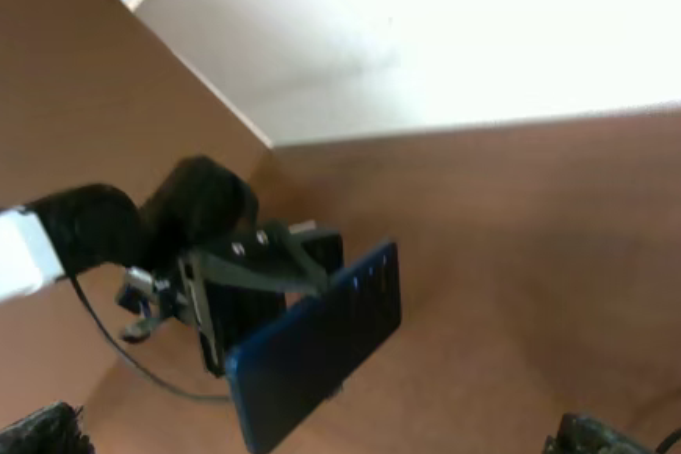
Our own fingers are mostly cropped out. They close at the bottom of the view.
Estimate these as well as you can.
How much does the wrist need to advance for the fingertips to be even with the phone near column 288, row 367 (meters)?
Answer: 0.165 m
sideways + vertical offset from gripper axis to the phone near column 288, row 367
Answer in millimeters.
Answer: 20 mm left; 112 mm down
